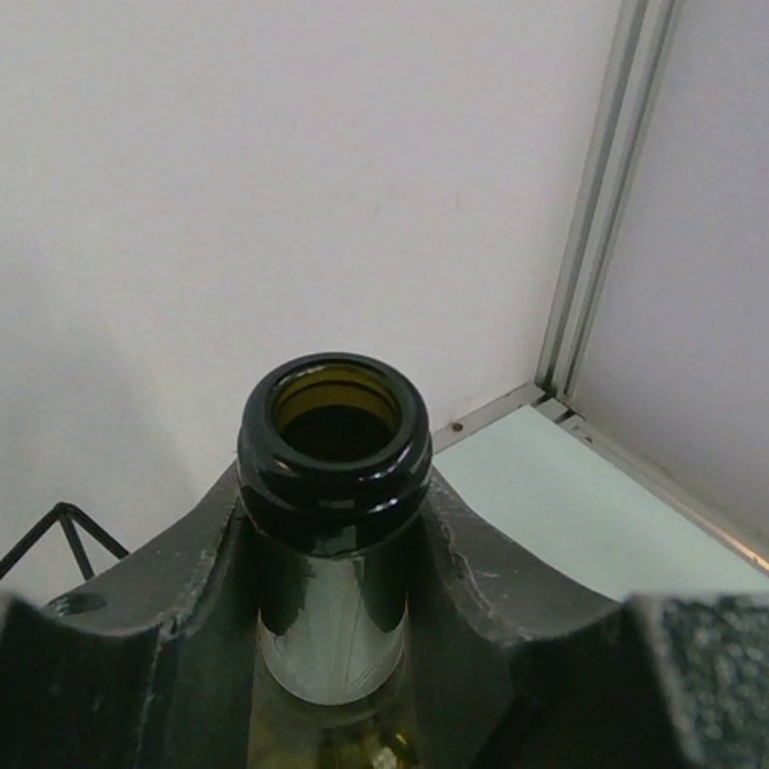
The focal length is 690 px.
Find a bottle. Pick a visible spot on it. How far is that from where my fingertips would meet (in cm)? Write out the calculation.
Where the fingertips would meet: at (339, 468), depth ≈ 14.9 cm
Bottle: at (334, 439), depth ≈ 11.7 cm
Forward = object depth − fingertip depth = 11.7 − 14.9 = -3.2 cm
Right of the fingertips ≈ 0.0 cm
Down from the fingertips ≈ -0.9 cm
Total distance = √(forward² + right² + down²) = √((-3.2)² + 0.0² + (-0.9)²) = 3.3 cm
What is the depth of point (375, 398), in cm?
11.2
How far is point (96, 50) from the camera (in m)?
0.305
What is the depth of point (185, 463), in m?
0.471
